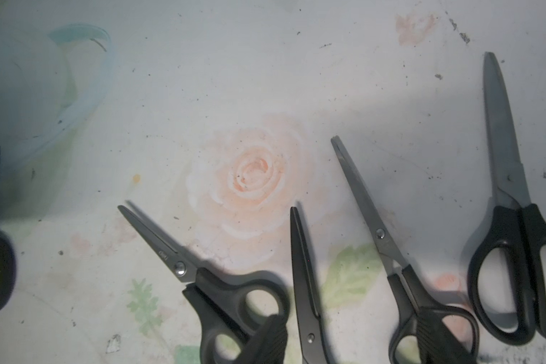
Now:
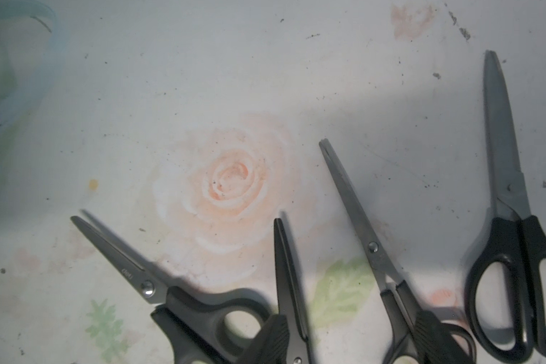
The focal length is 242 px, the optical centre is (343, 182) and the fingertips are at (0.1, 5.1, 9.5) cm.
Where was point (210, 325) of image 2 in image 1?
[234, 302]
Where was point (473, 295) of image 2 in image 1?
[476, 281]
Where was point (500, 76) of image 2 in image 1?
[499, 75]
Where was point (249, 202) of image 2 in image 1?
[269, 193]
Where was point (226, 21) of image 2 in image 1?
[250, 35]
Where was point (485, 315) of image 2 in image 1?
[489, 299]
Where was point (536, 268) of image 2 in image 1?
[537, 254]
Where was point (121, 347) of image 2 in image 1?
[156, 322]
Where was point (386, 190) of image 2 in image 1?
[392, 182]
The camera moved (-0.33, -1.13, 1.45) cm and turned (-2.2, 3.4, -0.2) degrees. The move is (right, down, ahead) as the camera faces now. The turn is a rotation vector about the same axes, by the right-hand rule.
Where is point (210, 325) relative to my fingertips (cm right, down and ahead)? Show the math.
Same point in image 1: (234, 302)
Lens distortion: small
Corrected for the turn = (234, 302) rotated by (2.2, -3.4, 0.2) degrees = (218, 293)
Parallax in y = 293 − 325 = -32 px
Pixels from centre = 293 − 182 = 111 px
Depth = (focal length × move down − pixels from centre × move ahead) / parallax = (242 × (-1.13) − 111 × 1.45) / (-32) = (-273.46 − 160.95) / (-32) = -434.41 / (-32) = 13.6 cm
Right of the camera ≈ -7.5 cm
Down from the camera ≈ 7.5 cm
From the fingertips = (right, down, depth) − fingertips = (-7.5, 7.5, 13.6) − (0.1, 5.1, 9.5) = (-7.6, 2.4, 4.1) cm
Would closing now pinch that exact spot? no
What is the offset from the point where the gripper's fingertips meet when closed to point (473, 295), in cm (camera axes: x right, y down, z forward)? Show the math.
Same point in image 1: (476, 281)
Lens distortion: small
Corrected for the turn = (476, 281) rotated by (2.2, -3.4, 0.2) degrees = (456, 268)
Parallax in y = 268 − 295 = -27 px
Pixels from centre = 268 − 182 = 86 px
Depth = (focal length × move down − pixels from centre × move ahead) / parallax = (242 × (-1.13) − 86 × 1.45) / (-27) = (-273.46 − 124.7) / (-27) = -398.16 / (-27) = 14.7 cm
Right of the camera ≈ 7.9 cm
Down from the camera ≈ 6.4 cm
From the fingertips = (right, down, depth) − fingertips = (7.9, 6.4, 14.7) − (0.1, 5.1, 9.5) = (7.8, 1.3, 5.2) cm
Would closing now pinch that exact spot? no
